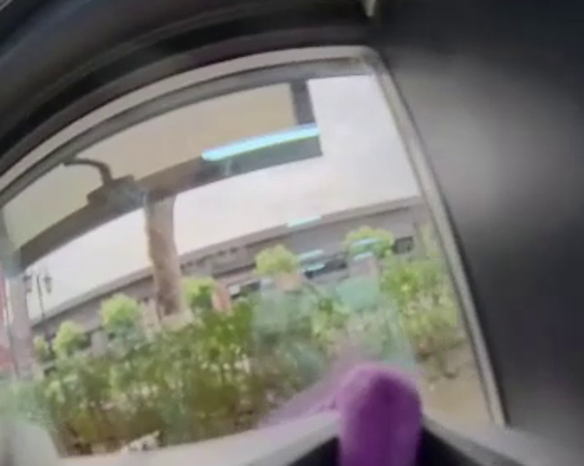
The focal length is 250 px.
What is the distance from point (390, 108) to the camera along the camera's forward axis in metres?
0.146

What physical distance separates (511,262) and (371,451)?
9.5 cm

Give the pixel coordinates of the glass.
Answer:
(210, 305)

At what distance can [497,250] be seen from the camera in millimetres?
87

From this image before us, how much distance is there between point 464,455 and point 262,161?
173 mm

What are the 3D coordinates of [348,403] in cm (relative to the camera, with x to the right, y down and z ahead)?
(1.6, 5.6, 7.0)

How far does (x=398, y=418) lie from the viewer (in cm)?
6.1

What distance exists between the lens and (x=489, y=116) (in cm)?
7.9

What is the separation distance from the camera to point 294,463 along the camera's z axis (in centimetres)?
5.9

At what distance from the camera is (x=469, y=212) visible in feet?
0.337

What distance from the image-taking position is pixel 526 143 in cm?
6.5

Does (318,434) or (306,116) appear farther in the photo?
(306,116)

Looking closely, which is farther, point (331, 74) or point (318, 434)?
point (331, 74)

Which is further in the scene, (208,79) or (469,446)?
(208,79)

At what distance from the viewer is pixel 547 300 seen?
61 millimetres

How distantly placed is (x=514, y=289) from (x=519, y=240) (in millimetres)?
23

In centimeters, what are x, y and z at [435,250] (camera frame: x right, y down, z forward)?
(7.7, 0.7, 12.2)

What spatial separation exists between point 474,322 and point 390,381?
0.073 meters
